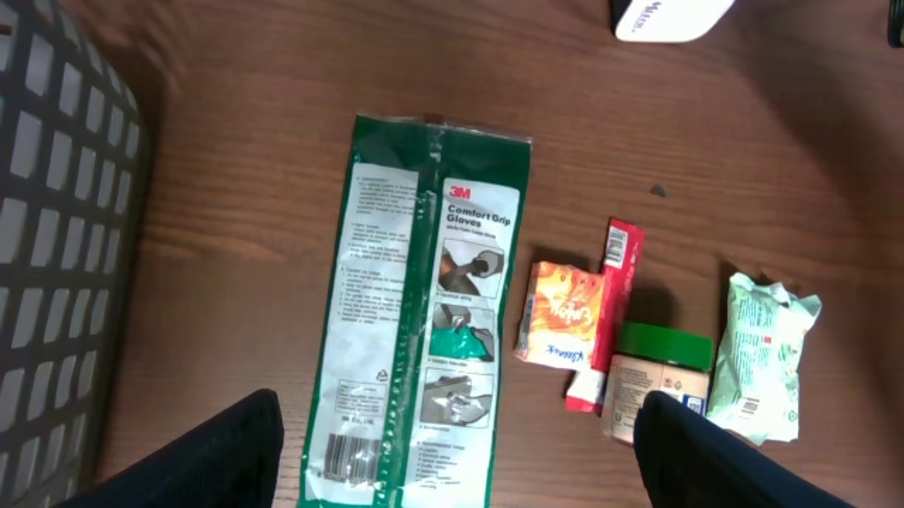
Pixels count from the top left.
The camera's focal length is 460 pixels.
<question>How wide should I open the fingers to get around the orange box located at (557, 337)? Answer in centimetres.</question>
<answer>It's about 5.5 centimetres across.</answer>
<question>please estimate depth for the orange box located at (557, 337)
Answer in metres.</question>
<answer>Somewhere near 0.333 metres.</answer>
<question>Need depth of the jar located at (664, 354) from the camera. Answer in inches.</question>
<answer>I'd estimate 12.2 inches.</answer>
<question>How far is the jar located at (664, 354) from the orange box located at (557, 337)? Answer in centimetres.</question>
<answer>7.2 centimetres</answer>
